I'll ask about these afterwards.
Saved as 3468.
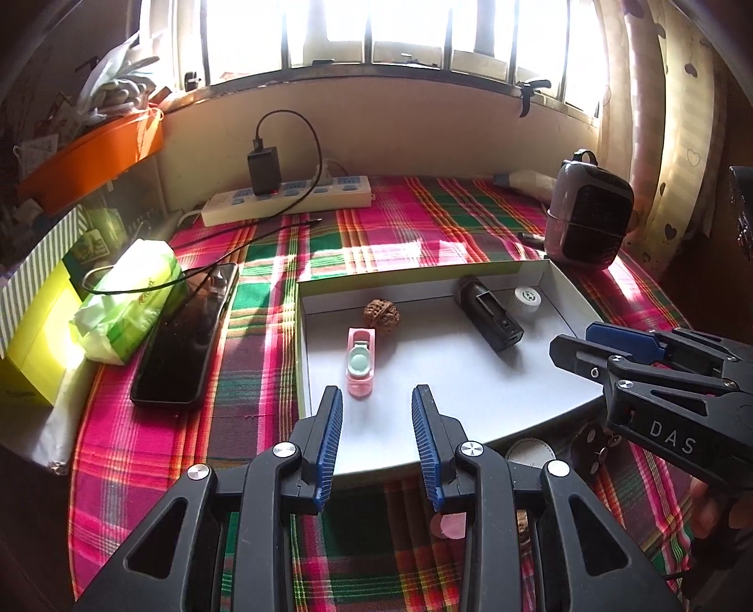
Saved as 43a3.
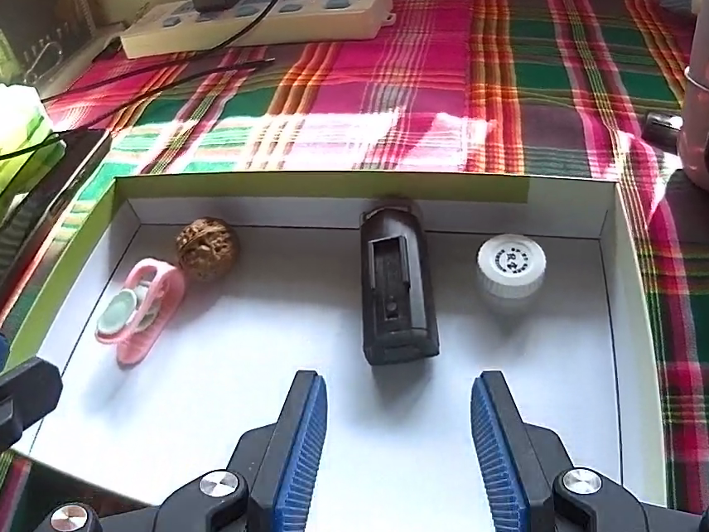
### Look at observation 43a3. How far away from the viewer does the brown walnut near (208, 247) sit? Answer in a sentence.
The estimated depth of the brown walnut near (208, 247) from the camera is 21.0 cm.

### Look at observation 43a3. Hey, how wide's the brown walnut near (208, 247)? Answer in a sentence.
The brown walnut near (208, 247) measures 2.9 cm across.

